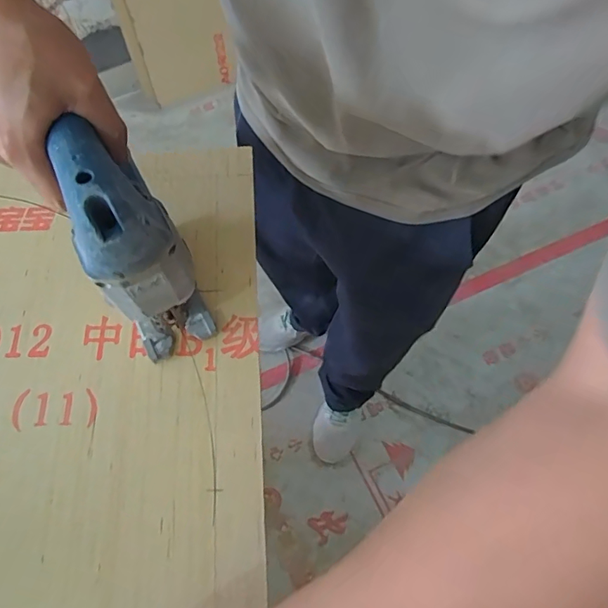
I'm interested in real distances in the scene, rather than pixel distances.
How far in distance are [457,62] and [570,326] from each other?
1.119 metres

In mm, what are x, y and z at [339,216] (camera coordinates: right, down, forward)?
(35, -105, 554)

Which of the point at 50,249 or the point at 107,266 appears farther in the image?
the point at 50,249

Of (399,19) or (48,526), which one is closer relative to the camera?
(399,19)

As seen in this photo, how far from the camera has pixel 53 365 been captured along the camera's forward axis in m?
0.401

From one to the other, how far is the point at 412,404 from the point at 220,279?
2.897ft

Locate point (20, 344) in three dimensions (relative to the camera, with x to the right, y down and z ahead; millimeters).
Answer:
(-279, 39, 405)

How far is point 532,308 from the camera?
1.278 metres

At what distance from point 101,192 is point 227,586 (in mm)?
304

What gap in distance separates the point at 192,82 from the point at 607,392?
7.066 ft

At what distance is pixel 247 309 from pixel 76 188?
22.3cm

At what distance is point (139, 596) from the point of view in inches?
13.39

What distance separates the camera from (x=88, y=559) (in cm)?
34.4

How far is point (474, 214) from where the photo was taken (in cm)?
47.9

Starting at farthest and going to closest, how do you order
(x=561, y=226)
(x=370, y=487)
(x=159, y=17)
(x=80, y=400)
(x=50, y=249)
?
(x=159, y=17) > (x=561, y=226) > (x=370, y=487) > (x=50, y=249) > (x=80, y=400)

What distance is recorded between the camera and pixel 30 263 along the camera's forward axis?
1.439 feet

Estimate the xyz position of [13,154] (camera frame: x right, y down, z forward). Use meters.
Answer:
(-0.177, -0.091, 0.250)

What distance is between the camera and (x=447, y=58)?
0.855ft

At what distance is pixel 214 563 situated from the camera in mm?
354

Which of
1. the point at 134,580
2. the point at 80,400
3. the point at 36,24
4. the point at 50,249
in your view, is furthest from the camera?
the point at 50,249

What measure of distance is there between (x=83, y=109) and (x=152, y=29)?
6.077 ft

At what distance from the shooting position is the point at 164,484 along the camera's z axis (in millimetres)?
373

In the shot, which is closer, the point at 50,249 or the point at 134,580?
the point at 134,580
